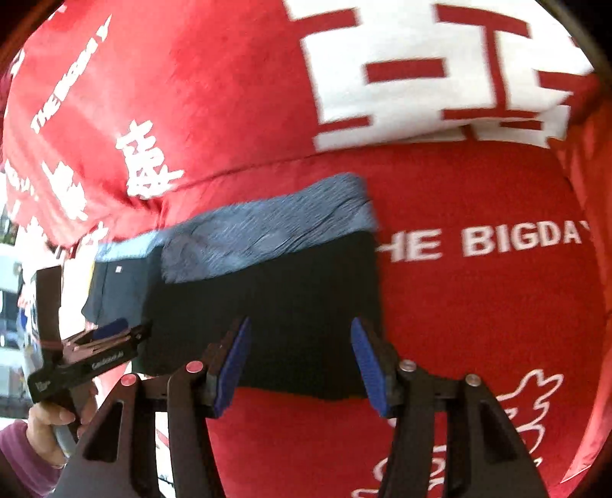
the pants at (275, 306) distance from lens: 0.201 metres
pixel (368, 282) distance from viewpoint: 0.180 metres
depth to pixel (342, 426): 0.158 metres
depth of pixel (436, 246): 0.169 metres
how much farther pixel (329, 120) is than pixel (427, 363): 0.032 metres
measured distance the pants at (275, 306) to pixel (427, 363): 0.135 metres
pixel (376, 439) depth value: 0.144 metres
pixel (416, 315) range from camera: 0.161 metres
